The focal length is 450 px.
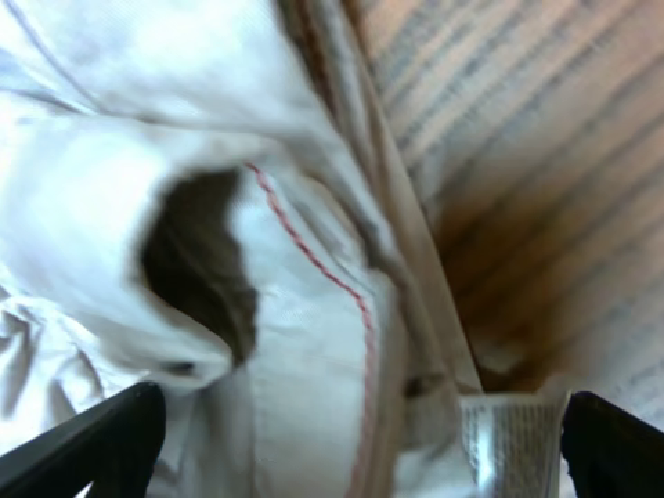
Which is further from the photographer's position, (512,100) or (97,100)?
(97,100)

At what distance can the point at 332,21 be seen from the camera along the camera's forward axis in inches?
4.45

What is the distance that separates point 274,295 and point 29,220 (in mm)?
63

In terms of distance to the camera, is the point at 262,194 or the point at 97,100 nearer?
the point at 262,194

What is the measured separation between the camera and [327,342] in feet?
0.34

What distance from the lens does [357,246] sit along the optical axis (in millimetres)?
99

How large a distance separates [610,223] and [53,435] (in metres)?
0.12

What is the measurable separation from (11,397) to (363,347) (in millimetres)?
119

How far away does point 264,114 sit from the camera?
0.11 meters

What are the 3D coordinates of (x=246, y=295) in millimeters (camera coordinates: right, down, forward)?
(-20, 11, 110)

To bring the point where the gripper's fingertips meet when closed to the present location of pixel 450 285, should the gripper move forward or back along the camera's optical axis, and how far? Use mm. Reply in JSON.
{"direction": "forward", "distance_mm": 20}

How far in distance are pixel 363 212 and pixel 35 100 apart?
3.92 inches

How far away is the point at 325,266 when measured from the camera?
98 millimetres

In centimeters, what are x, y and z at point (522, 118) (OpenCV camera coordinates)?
(4.5, -3.1, 10.4)

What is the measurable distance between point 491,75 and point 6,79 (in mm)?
133

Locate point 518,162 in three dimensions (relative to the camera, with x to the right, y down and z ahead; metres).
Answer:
(0.045, -0.021, 0.105)

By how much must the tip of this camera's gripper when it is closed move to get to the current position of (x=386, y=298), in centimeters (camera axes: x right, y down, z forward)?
(0.5, -2.3, 0.3)

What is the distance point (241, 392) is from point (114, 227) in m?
0.05

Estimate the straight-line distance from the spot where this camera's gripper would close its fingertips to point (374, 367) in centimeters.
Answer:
0.9

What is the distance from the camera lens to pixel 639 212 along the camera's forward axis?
9.8 centimetres

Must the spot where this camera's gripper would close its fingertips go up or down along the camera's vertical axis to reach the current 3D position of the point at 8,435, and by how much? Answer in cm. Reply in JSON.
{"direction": "down", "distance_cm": 2.4}

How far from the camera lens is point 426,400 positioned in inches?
4.17

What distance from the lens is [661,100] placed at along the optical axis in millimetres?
94

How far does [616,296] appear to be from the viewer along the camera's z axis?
0.10 meters
